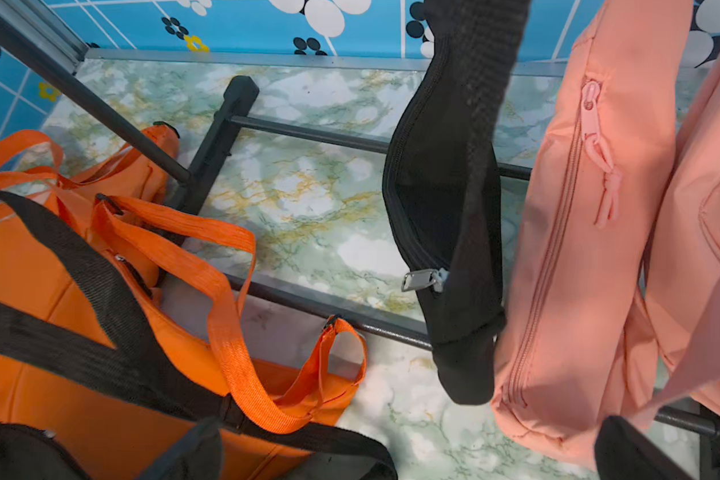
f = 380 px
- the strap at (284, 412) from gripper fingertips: 25.0 centimeters
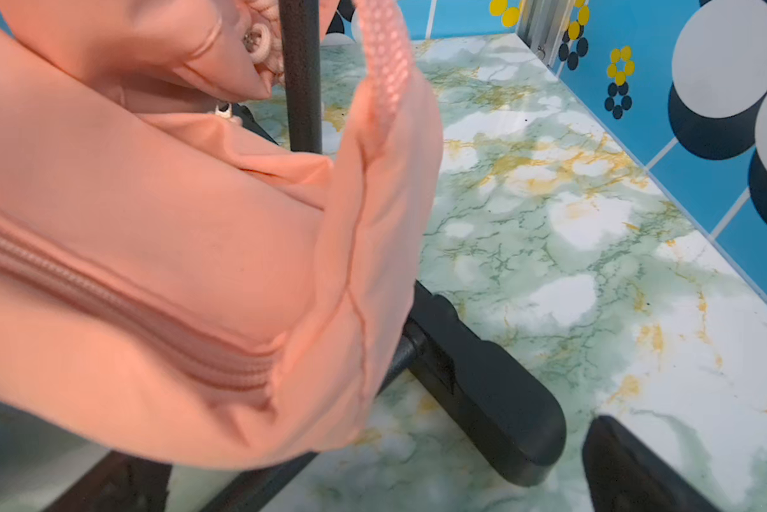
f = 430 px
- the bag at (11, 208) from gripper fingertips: 10.5 centimeters
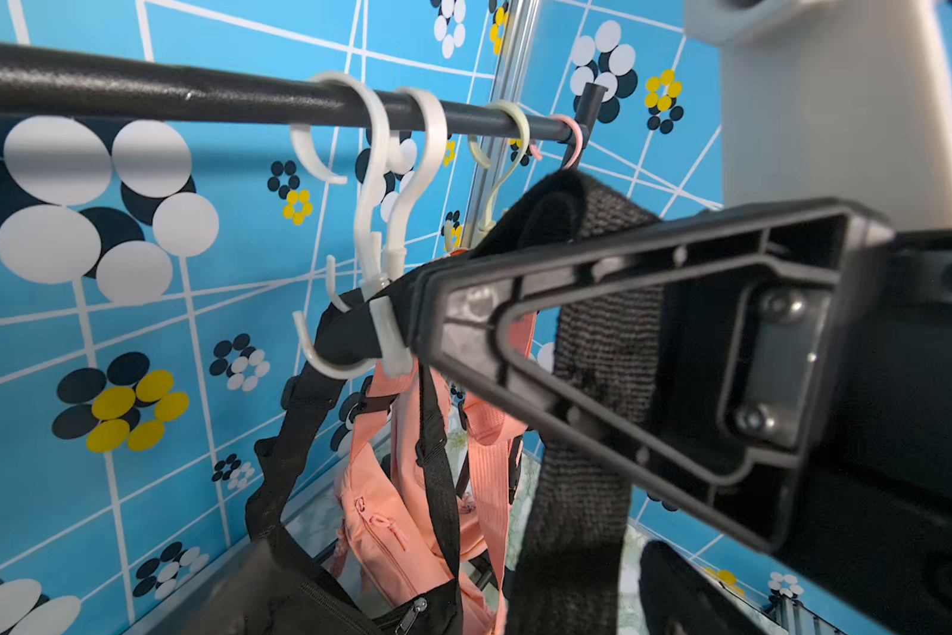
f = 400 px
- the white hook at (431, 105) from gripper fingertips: 19.4 centimeters
